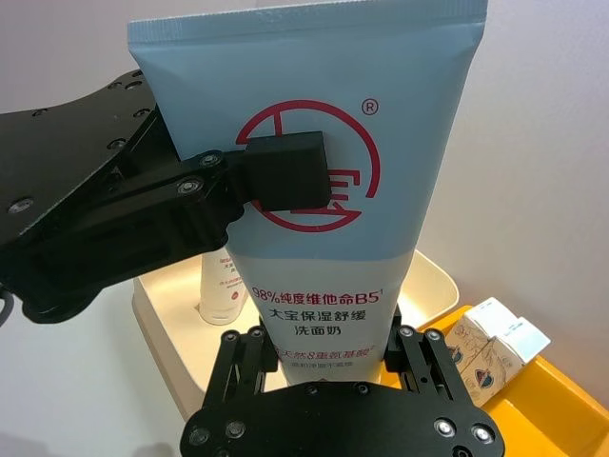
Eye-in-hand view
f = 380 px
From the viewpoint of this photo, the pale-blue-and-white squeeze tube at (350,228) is 0.103 m away.
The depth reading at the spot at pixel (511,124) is 0.396 m.
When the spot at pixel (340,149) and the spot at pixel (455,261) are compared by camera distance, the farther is the spot at pixel (455,261).
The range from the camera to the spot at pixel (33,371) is 0.346 m.
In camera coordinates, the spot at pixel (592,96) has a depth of 0.338 m.
